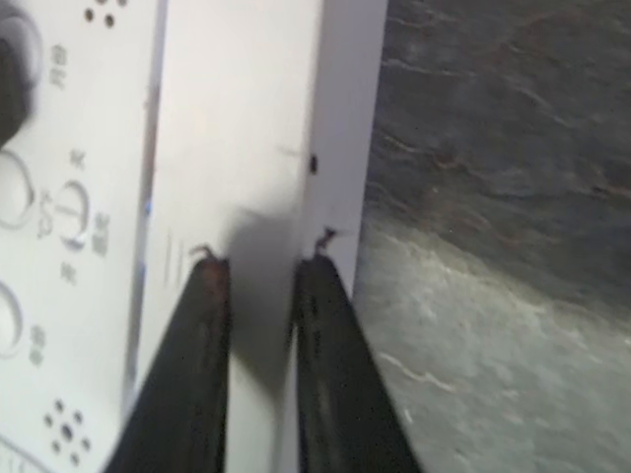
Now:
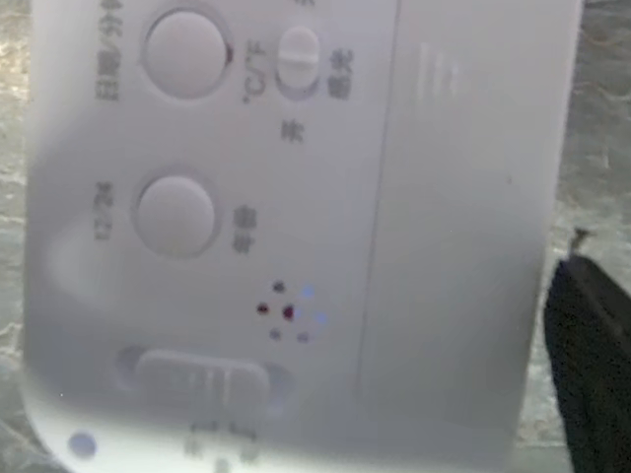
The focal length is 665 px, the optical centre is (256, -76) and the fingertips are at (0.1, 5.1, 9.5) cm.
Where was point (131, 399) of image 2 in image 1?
out of view
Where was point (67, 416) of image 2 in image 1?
out of view
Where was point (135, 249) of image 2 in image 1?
out of view
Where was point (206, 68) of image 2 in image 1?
[15, 202]
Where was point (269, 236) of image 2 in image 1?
[53, 357]
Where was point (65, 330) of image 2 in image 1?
out of view
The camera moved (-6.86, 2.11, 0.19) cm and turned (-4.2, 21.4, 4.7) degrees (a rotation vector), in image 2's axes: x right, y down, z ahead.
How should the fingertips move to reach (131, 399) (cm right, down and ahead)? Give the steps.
Same point in image 1: out of view, so can't triangulate
Depth by eye: about 10.0 cm
Right of the camera: about -1.9 cm
Down from the camera: about 6.7 cm
From the fingertips = (right, down, depth) - fingertips = (-1.9, 6.7, 10.0) - (0.1, 5.1, 9.5) = (-2.0, 1.6, 0.5) cm
Is that point where the fingertips would close? maybe
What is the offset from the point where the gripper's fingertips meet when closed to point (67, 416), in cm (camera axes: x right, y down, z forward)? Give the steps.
Same point in image 1: out of view, so can't triangulate
Depth by eye: about 10.1 cm
Right of the camera: about -2.9 cm
Down from the camera: about 7.0 cm
From the fingertips = (right, down, depth) - fingertips = (-2.9, 7.0, 10.1) - (0.1, 5.1, 9.5) = (-3.0, 1.9, 0.6) cm
Is that point where the fingertips would close? no
